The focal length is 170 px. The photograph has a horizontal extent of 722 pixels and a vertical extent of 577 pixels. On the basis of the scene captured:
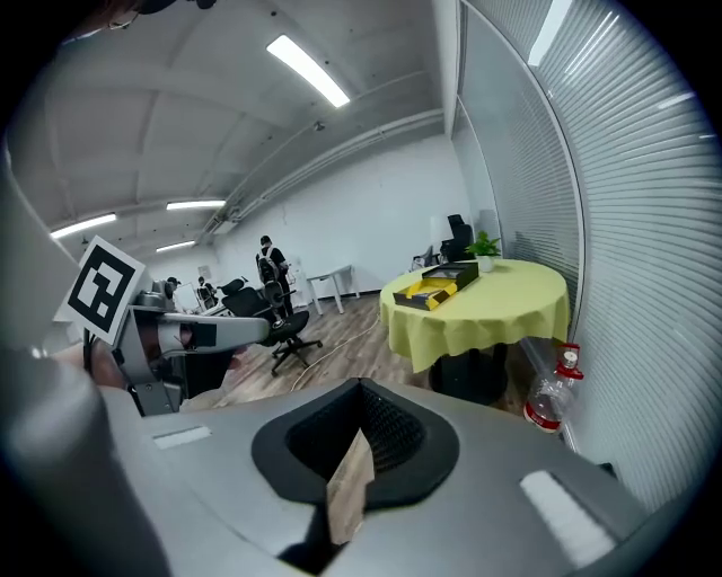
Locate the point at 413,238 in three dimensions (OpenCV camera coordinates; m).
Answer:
(0.950, -0.943, 2.946)

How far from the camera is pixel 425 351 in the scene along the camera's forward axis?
0.608 m

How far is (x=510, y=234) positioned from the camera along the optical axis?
1.147 metres

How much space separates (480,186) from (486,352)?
5.840 ft

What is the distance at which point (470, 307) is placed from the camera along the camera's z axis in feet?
1.820

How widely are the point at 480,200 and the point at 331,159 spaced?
2543mm

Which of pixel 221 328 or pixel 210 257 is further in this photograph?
pixel 210 257

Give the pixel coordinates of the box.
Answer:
(430,296)

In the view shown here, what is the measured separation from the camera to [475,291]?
26.46 inches

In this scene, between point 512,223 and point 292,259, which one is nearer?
point 512,223

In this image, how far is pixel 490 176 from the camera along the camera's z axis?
3.954 feet

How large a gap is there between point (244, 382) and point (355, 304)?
7.262 feet

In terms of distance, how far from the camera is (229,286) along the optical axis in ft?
5.210

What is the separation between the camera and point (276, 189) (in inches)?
124.96

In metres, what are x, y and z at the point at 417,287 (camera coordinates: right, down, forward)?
(0.292, -0.011, 0.848)

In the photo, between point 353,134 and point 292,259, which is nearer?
point 353,134

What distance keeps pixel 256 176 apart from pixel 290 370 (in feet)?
13.753

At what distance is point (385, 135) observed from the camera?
2.180 m
